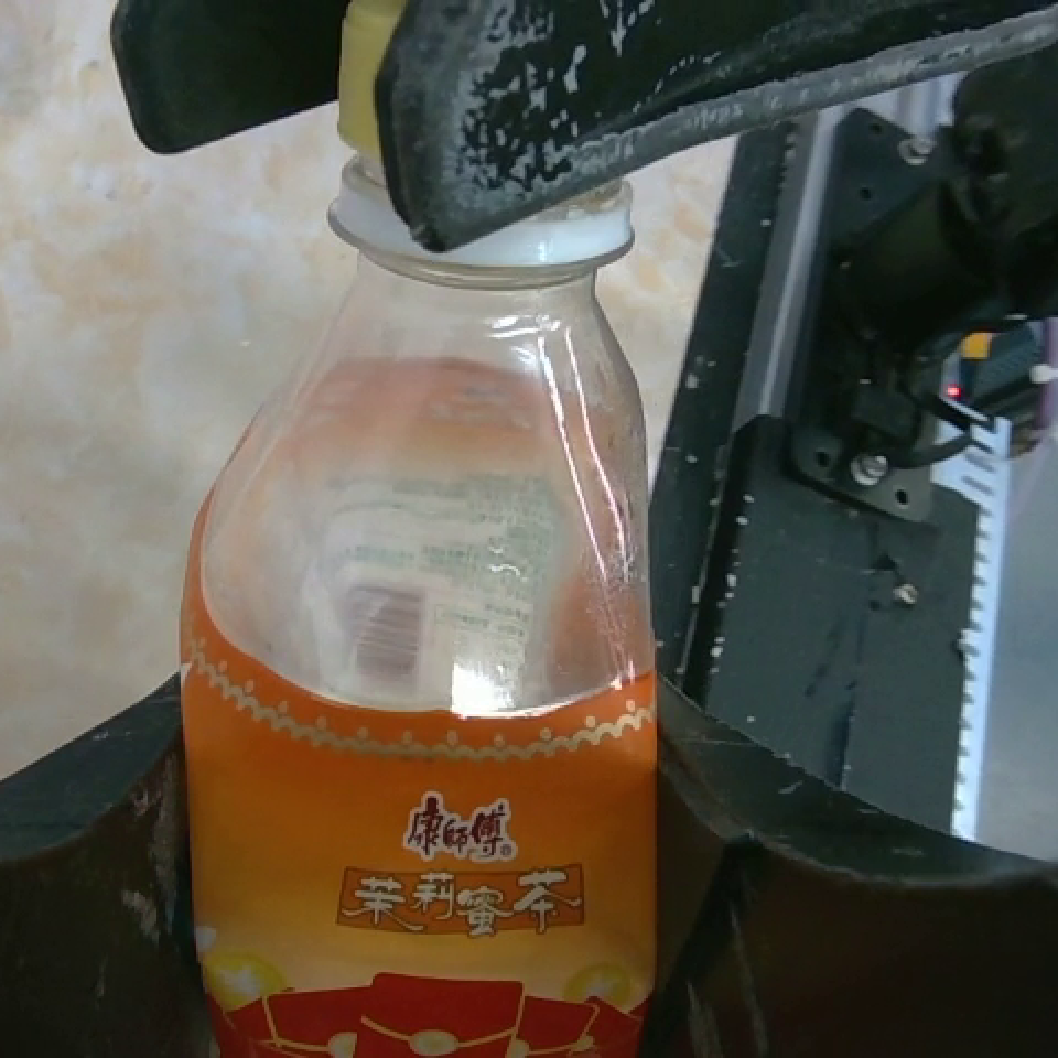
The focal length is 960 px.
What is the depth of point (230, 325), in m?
0.326
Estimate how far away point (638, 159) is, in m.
0.080
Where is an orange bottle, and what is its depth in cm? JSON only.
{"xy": [419, 649], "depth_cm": 9.0}
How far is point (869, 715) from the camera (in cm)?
36.5
